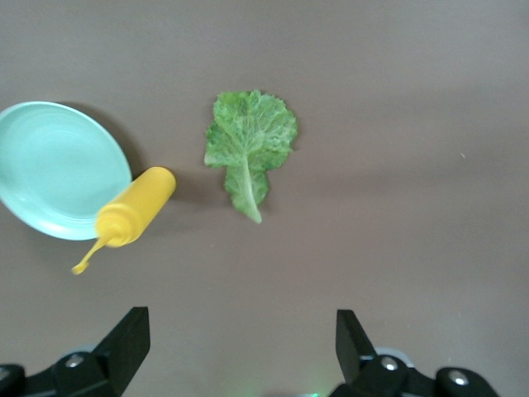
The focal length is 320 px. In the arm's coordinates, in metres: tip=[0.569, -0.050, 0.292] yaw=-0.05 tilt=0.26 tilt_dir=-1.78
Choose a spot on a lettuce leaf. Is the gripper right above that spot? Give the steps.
Lettuce leaf: at (250, 134)
Spot straight below the gripper: (265, 165)
Offset right in the picture ≈ -0.018 m
Offset up in the picture ≈ 0.043 m
Picture right, in the arm's axes = (cos(yaw), sin(yaw)) = (cos(-0.05), sin(-0.05)) = (0.999, -0.050)
Picture up, in the arm's axes = (-sin(yaw), cos(yaw)) = (0.050, 0.999)
Move = offset right × picture right + offset up × picture up = -0.018 × (0.999, -0.050) + 0.043 × (0.050, 0.999) = (-0.016, 0.044) m
New position = tip + move = (0.569, -0.050) + (-0.016, 0.044) = (0.553, -0.006) m
Distance to move = √((-0.016)² + 0.044²) = 0.047 m
Lined up (within 0.02 m)? 0.047 ≥ 0.02, so no
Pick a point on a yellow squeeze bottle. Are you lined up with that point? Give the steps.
Yellow squeeze bottle: at (121, 221)
Spot straight below the gripper: (265, 165)
Offset right in the picture ≈ -0.139 m
Offset up in the picture ≈ -0.020 m
Picture right, in the arm's axes = (cos(yaw), sin(yaw)) = (cos(-0.05), sin(-0.05)) = (0.999, -0.050)
Picture up, in the arm's axes = (-sin(yaw), cos(yaw)) = (0.050, 0.999)
Move = offset right × picture right + offset up × picture up = -0.139 × (0.999, -0.050) + (-0.020) × (0.050, 0.999) = (-0.140, -0.013) m
New position = tip + move = (0.569, -0.050) + (-0.140, -0.013) = (0.429, -0.063) m
Distance to move = √((-0.140)² + (-0.013)²) = 0.141 m
Lined up (within 0.02 m)? 0.141 ≥ 0.02, so no
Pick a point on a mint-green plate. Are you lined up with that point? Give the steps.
Mint-green plate: at (63, 165)
Spot straight below the gripper: (265, 165)
Offset right in the picture ≈ -0.286 m
Offset up in the picture ≈ -0.002 m
Picture right, in the arm's axes = (cos(yaw), sin(yaw)) = (cos(-0.05), sin(-0.05)) = (0.999, -0.050)
Picture up, in the arm's axes = (-sin(yaw), cos(yaw)) = (0.050, 0.999)
Move = offset right × picture right + offset up × picture up = -0.286 × (0.999, -0.050) + (-0.002) × (0.050, 0.999) = (-0.286, 0.012) m
New position = tip + move = (0.569, -0.050) + (-0.286, 0.012) = (0.283, -0.038) m
Distance to move = √((-0.286)² + 0.012²) = 0.286 m
Lined up (within 0.02 m)? 0.286 ≥ 0.02, so no
